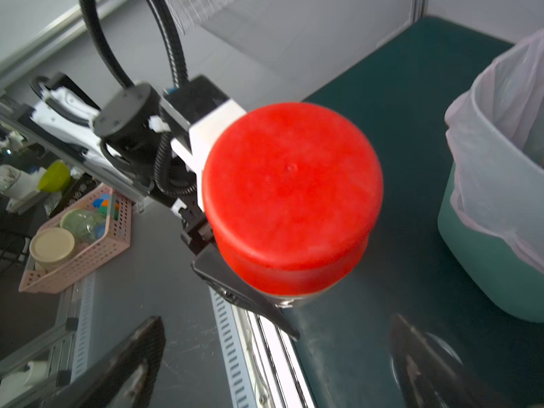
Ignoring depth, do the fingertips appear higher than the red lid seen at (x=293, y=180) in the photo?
no
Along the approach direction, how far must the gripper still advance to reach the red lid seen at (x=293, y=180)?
0.3 inches
